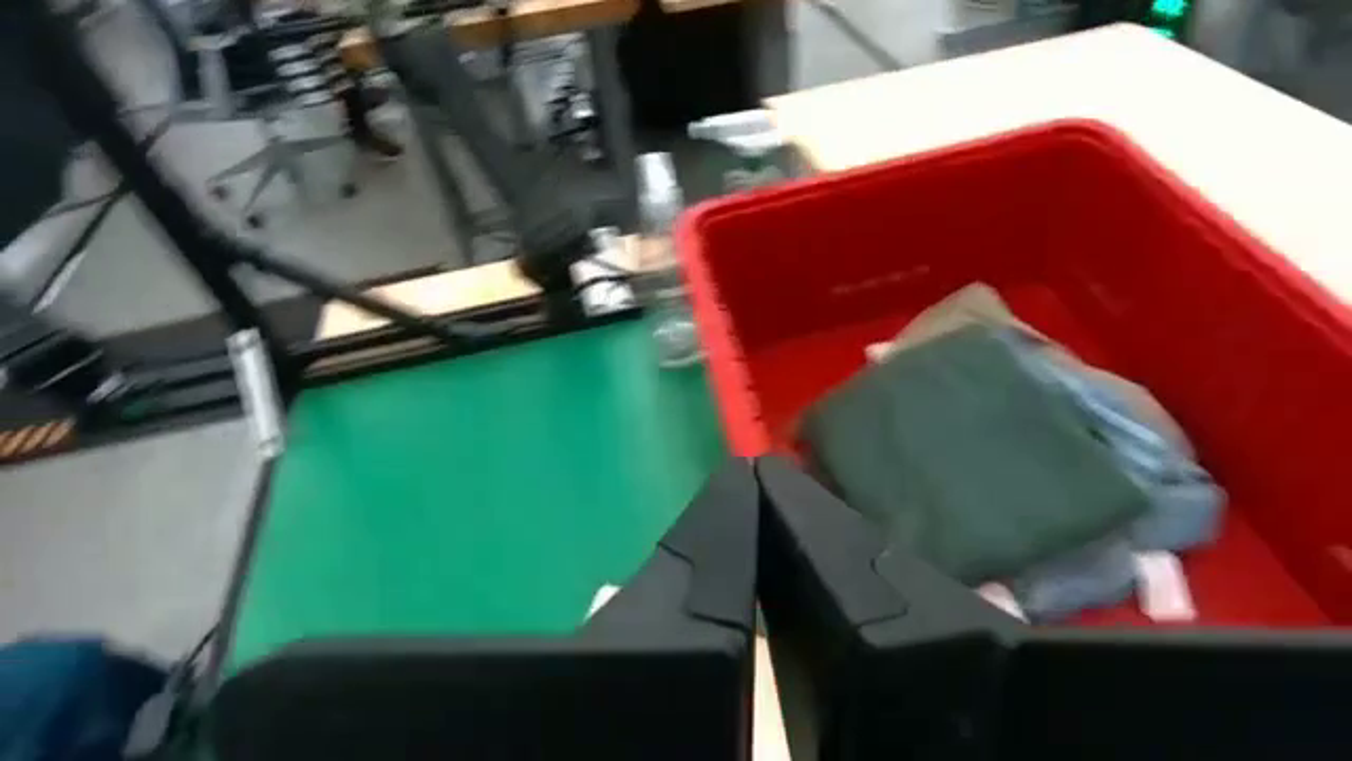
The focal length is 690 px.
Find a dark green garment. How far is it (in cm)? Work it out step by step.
Pixel: (955, 451)
Opposite edges: (885, 362), (1045, 559)
Size in the image = √((1045 - 885)² + (559 - 362)²) = 254 px
Actual size ≈ 21.4 cm
Depth = focal length × actual size / size in the image = 690 × 21.4 / 254 = 58.1 cm
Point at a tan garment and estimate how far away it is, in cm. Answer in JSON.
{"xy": [974, 305], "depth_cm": 67.6}
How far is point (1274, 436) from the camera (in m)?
0.526
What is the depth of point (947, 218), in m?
0.746
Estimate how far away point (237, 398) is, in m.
0.904
